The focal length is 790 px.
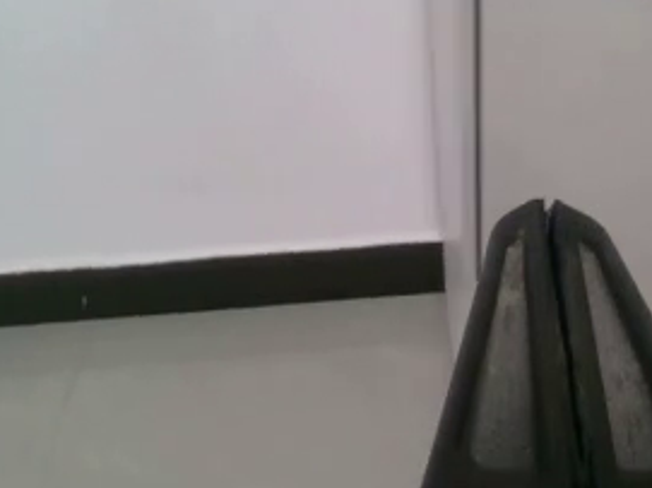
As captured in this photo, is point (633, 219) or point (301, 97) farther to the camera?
point (301, 97)

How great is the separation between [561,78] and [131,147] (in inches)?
15.47

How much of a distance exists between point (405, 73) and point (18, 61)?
0.917 feet

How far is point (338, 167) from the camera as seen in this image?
66.4cm

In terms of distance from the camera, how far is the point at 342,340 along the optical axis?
707mm

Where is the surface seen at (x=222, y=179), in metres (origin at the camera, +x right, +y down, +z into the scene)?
(-0.080, -0.053, 0.674)

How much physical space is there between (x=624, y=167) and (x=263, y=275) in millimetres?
388

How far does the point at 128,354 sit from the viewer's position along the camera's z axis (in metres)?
0.730

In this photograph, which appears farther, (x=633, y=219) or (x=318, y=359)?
(x=318, y=359)

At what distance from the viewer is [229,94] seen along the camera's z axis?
2.070 ft

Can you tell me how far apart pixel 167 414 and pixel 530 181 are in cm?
40.3

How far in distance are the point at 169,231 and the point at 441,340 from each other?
250 mm

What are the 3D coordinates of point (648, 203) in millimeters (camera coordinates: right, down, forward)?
(179, -23, 415)

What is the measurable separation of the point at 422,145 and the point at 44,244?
327 millimetres

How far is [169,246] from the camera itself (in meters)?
0.714

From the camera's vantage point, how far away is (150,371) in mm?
714

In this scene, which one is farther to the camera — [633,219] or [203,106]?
[203,106]

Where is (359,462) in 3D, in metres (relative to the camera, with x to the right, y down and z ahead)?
(0.028, 0.172, 0.624)

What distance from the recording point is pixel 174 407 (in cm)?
68.5

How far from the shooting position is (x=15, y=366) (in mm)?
740

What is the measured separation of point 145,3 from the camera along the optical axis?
59.4cm
